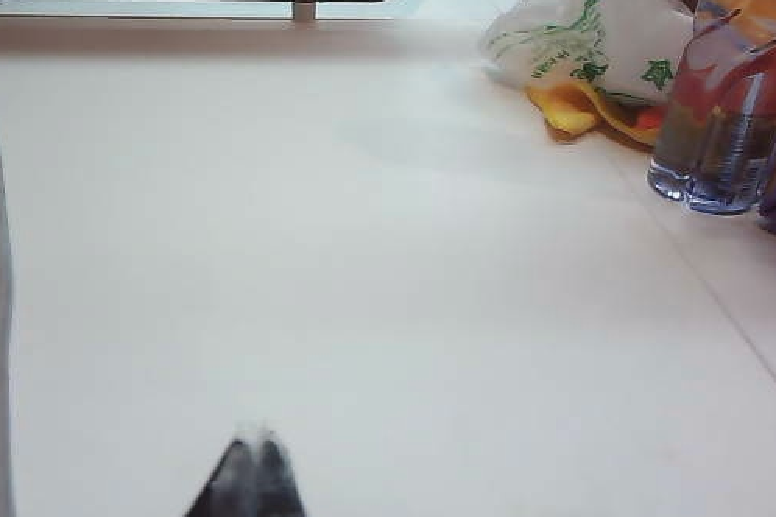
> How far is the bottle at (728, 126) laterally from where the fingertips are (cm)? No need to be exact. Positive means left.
-23
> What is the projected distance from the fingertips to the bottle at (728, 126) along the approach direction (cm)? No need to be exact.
29
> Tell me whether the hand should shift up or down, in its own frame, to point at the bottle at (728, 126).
down
